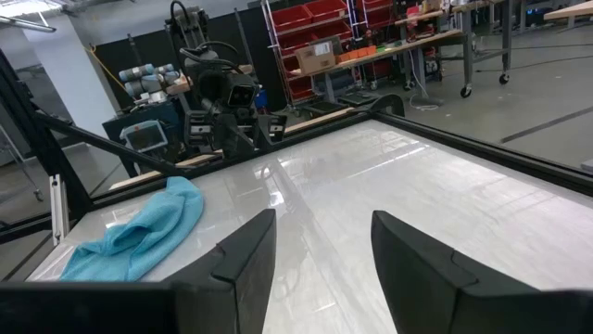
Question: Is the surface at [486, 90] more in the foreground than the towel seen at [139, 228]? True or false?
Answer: false

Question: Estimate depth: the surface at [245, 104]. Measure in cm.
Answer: approximately 52.6 centimeters

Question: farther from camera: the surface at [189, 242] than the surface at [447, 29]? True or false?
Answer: false

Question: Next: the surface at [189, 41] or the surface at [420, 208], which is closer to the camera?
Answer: the surface at [420, 208]

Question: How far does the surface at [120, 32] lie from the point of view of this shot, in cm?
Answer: approximately 363.5 centimeters

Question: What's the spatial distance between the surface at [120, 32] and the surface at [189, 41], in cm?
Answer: approximately 381.7 centimeters

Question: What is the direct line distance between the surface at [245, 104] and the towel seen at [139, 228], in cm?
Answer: approximately 26.6 centimeters

